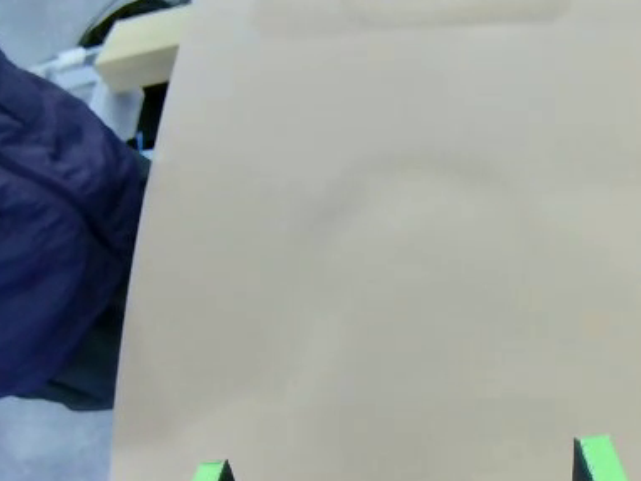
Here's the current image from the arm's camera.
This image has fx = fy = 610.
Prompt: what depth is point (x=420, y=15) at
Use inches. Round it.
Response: about 23 inches

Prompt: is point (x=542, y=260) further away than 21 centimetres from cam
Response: yes

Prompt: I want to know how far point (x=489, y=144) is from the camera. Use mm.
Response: about 517 millimetres

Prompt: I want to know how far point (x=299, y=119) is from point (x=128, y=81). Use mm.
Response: about 1313 millimetres

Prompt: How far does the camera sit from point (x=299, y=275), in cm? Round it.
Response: about 51 centimetres

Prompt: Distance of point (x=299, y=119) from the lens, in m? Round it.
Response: about 0.57 metres

